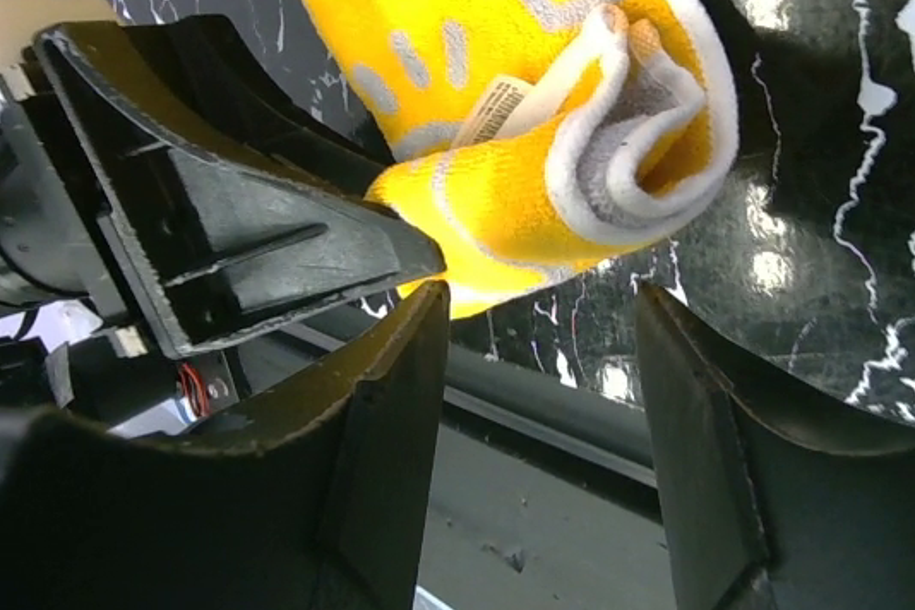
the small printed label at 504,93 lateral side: Left
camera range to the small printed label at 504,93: 7.5 inches
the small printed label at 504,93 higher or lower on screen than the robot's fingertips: Higher
